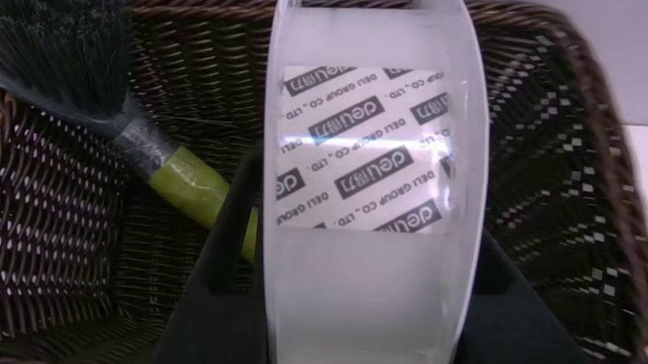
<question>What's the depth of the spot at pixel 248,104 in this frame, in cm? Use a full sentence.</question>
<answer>The spot at pixel 248,104 has a depth from the camera of 29.7 centimeters.</answer>
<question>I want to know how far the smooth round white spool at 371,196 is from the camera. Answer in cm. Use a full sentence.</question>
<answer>From the lens, the smooth round white spool at 371,196 is about 7.6 centimeters away.</answer>
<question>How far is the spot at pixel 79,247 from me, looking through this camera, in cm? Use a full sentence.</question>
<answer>The range from the camera to the spot at pixel 79,247 is 25.8 centimeters.</answer>
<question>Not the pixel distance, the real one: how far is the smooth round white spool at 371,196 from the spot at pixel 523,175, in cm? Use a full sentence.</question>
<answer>Measured in 3D, the distance from the smooth round white spool at 371,196 to the spot at pixel 523,175 is 21.1 centimeters.</answer>
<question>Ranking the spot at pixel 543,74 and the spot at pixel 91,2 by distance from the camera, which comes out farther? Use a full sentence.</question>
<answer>As for the spot at pixel 543,74 and the spot at pixel 91,2, the farther away is the spot at pixel 543,74.</answer>
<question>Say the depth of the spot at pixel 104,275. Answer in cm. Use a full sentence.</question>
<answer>Seen from the camera, the spot at pixel 104,275 lies at a depth of 27.3 centimeters.</answer>
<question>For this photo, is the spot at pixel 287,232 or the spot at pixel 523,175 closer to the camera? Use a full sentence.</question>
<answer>Of the spot at pixel 287,232 and the spot at pixel 523,175, the shallower in depth is the spot at pixel 287,232.</answer>
